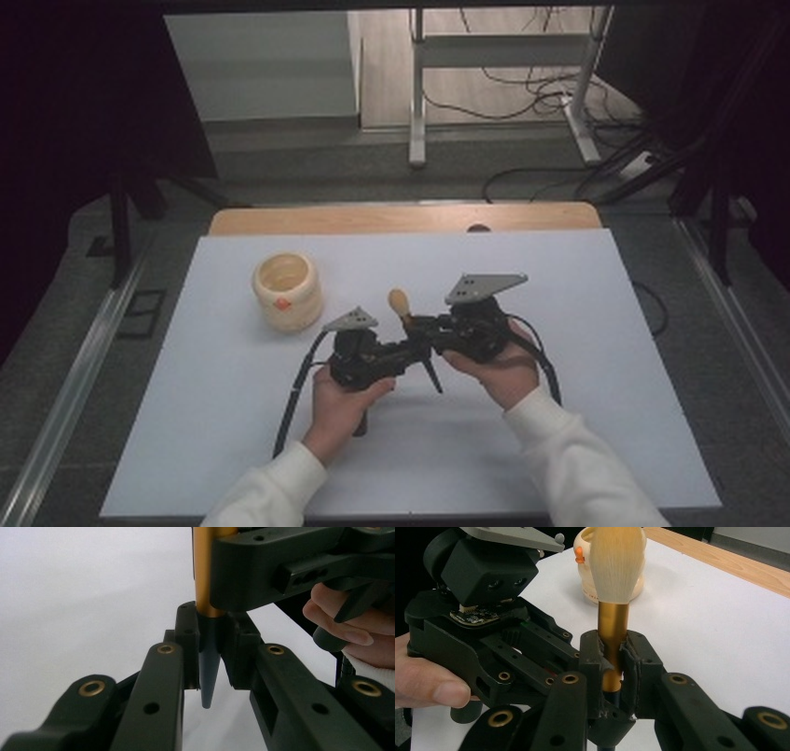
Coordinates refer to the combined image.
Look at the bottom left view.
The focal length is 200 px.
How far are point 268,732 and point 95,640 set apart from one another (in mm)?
158

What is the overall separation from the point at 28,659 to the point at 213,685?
0.129m

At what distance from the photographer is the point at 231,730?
189 millimetres

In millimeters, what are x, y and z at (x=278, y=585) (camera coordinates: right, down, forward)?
(27, -18, 67)

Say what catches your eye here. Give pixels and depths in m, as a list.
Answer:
- dark tapered handle [209, 667]: 0.110 m

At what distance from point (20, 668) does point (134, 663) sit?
0.253ft

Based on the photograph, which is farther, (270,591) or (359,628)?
(359,628)

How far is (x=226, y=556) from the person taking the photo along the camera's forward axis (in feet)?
0.185

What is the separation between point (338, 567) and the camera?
0.066m

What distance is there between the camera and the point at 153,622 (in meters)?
0.223

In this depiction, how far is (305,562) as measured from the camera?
0.209 ft

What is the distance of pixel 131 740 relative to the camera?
1.67 inches

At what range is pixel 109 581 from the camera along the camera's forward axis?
0.227 metres

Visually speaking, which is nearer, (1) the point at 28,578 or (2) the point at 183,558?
(1) the point at 28,578

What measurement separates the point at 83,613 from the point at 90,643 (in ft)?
0.110

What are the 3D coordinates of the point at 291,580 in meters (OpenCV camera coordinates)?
(0.030, -0.019, 0.064)

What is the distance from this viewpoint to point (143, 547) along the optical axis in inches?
12.24

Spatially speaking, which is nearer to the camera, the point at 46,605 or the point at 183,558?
the point at 46,605
